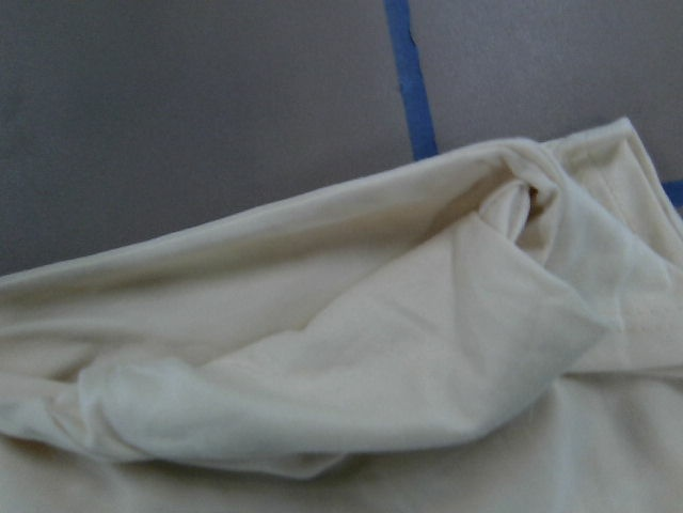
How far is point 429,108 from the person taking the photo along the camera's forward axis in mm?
199

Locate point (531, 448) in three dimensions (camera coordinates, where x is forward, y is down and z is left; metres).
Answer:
(0.166, 0.065, -0.064)

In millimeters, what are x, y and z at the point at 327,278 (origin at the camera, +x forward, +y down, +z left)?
(183, 9, 6)

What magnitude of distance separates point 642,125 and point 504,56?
0.059m

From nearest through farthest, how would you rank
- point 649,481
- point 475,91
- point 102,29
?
1. point 649,481
2. point 475,91
3. point 102,29

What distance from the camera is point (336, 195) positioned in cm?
17.3

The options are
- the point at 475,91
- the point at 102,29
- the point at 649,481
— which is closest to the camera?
the point at 649,481

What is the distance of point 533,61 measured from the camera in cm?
19.6

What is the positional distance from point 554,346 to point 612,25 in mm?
137

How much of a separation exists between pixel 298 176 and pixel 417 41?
0.075m

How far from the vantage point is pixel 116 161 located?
21.0cm

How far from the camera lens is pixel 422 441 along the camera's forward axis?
145 millimetres

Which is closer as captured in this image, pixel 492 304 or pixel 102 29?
pixel 492 304

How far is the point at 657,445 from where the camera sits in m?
0.167

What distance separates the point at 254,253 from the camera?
0.600 feet

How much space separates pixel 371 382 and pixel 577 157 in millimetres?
112

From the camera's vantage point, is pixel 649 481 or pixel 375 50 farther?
pixel 375 50

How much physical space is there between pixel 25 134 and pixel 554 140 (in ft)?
0.731

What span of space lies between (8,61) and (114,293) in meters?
0.126

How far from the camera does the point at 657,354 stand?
168mm

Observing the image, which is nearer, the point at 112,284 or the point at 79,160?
the point at 112,284

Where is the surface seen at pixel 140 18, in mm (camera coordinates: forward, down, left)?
(218, -105, 90)

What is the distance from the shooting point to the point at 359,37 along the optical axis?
0.676ft
